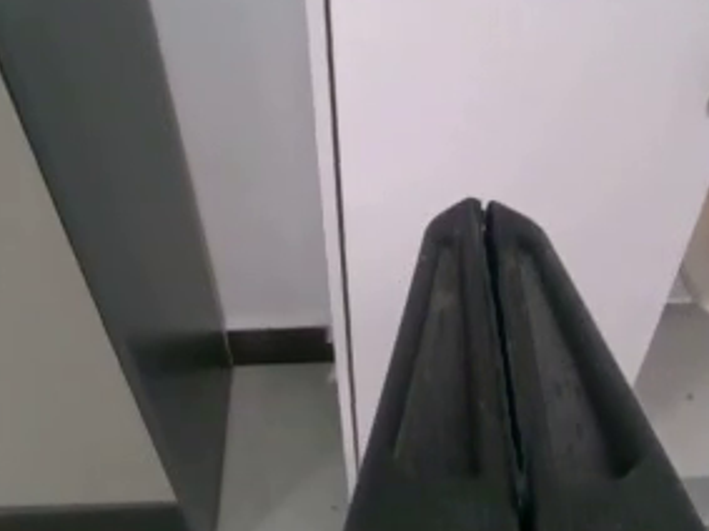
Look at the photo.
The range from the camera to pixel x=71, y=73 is 620 millimetres.
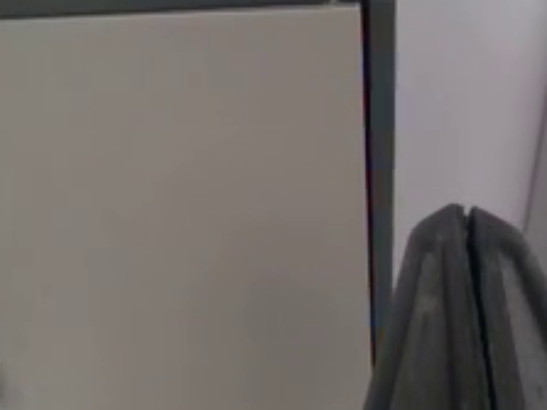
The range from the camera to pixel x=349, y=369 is 490 millimetres.
